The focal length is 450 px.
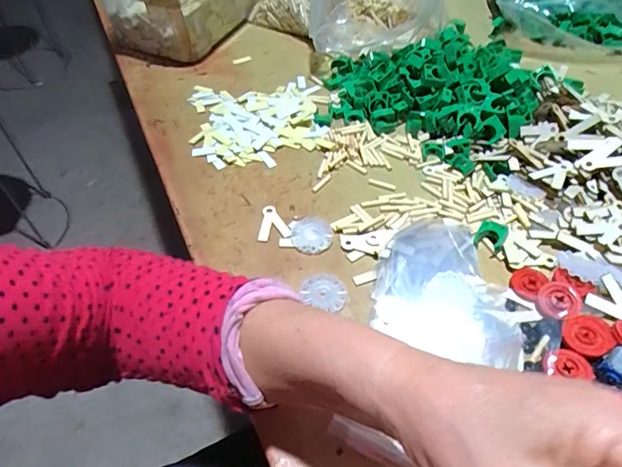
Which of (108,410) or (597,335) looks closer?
(597,335)

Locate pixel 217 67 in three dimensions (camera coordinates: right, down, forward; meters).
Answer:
(-0.129, -0.229, 0.616)

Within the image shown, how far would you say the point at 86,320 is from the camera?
0.272m

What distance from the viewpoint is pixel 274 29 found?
67.9 centimetres

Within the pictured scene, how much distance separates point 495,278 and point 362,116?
25.4 cm

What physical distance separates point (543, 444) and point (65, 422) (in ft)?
3.525

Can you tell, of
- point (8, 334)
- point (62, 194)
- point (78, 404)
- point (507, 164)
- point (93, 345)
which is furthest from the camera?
point (62, 194)

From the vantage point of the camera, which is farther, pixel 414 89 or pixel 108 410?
pixel 108 410

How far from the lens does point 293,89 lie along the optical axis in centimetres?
58.5

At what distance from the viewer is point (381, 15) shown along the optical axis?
66.5 cm

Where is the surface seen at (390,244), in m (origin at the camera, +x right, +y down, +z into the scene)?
(0.073, 0.010, 0.410)

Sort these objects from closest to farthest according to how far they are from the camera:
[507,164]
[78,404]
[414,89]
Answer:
[507,164], [414,89], [78,404]

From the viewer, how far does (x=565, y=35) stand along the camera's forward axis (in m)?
0.637

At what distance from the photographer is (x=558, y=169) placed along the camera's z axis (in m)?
0.448

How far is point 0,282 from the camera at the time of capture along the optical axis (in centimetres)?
23.2

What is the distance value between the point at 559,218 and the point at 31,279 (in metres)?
0.429

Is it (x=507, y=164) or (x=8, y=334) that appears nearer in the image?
(x=8, y=334)

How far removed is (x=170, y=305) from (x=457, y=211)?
0.292 metres

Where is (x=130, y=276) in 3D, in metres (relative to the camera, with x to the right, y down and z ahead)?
(-0.120, 0.028, 0.294)

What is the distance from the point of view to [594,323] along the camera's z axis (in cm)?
35.3

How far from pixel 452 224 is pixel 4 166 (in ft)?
4.935

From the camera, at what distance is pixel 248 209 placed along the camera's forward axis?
1.487 ft

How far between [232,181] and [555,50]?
51.1cm
